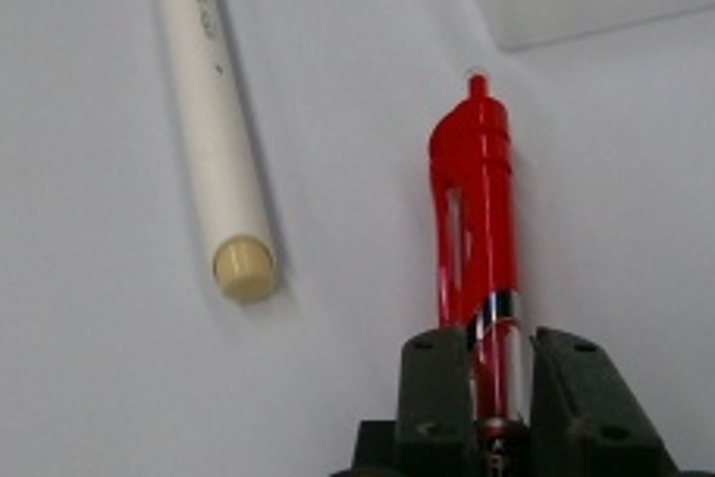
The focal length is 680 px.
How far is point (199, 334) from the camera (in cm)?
13.0
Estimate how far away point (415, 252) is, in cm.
13.6
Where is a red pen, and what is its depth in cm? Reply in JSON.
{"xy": [468, 139], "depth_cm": 11.4}
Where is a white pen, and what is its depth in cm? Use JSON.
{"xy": [221, 155], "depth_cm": 13.5}
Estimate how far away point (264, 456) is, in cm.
11.9
